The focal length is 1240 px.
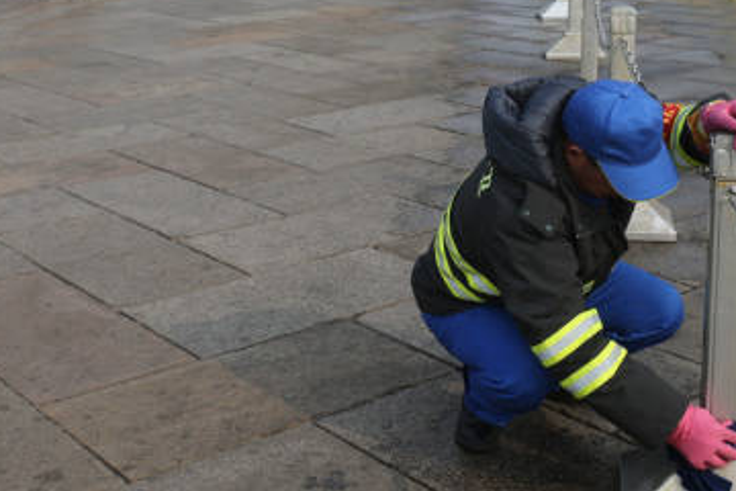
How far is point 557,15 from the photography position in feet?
36.3

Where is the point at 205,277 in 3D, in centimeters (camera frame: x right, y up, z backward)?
(-60, -12, -457)

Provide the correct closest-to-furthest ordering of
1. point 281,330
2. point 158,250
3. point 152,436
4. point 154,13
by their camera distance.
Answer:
point 152,436 < point 281,330 < point 158,250 < point 154,13

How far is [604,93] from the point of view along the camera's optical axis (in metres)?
2.69

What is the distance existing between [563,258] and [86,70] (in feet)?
21.6

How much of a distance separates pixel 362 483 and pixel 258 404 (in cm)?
55

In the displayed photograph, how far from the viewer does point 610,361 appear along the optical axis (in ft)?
9.30

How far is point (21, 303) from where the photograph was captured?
14.1 feet

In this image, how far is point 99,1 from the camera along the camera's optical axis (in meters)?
12.9

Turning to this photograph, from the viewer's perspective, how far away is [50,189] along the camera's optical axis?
5742 millimetres

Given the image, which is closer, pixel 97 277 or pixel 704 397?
pixel 704 397

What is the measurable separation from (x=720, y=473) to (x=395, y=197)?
2810 millimetres

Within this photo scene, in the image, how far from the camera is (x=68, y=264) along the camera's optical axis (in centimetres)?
470

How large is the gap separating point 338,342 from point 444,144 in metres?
2.72

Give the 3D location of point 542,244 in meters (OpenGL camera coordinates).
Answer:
(0.39, 0.00, -2.81)

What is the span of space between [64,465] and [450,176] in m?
3.05

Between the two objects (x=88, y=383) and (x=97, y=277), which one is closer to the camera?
(x=88, y=383)

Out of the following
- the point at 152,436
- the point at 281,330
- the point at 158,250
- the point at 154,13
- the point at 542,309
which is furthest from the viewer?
the point at 154,13

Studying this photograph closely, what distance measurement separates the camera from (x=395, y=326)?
410cm

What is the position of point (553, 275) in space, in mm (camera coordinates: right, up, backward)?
(413, -65, -2812)

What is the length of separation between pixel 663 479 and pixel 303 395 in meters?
1.10

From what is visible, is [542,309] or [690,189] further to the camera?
[690,189]

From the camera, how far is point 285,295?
4382 mm
